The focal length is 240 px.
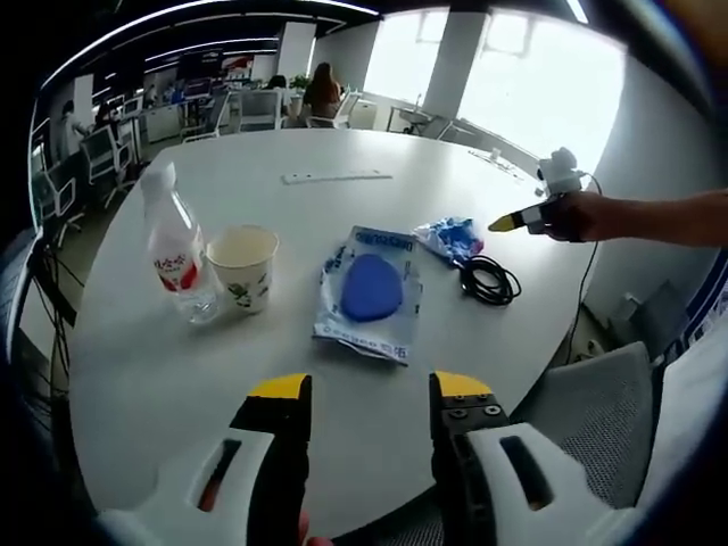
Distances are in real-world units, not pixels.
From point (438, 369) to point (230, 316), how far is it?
23.9cm

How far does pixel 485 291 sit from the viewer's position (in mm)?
333

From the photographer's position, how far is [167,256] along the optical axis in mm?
144

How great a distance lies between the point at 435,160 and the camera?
86.4 cm

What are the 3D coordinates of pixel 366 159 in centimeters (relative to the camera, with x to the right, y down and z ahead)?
(-1.2, -34.3, 68.4)

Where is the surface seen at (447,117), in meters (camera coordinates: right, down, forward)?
(0.964, -1.927, 2.455)

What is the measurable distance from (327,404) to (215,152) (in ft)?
2.583

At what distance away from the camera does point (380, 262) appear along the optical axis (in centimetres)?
33.3

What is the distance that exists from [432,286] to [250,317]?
0.801ft

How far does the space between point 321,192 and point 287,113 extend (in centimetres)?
231.1

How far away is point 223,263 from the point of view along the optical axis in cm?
21.4

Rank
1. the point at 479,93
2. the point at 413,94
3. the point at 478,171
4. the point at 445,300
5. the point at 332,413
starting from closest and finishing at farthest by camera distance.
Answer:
1. the point at 332,413
2. the point at 445,300
3. the point at 478,171
4. the point at 479,93
5. the point at 413,94

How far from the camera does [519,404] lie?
22.0 centimetres

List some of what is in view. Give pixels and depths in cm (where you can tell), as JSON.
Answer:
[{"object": "long white strip", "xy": [338, 176], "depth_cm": 54.7}, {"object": "flat wipes pack", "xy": [391, 334], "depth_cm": 25.7}, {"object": "crumpled blue tissue pack", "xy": [449, 237], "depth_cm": 40.8}, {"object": "round white table", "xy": [171, 375]}, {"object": "paper cup", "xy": [242, 266]}, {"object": "seated person", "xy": [323, 89], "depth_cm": 191.1}]

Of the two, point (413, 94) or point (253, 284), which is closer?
point (253, 284)

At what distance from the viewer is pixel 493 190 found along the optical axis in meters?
0.782

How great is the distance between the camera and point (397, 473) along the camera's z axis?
0.154 metres

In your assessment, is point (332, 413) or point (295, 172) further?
point (295, 172)
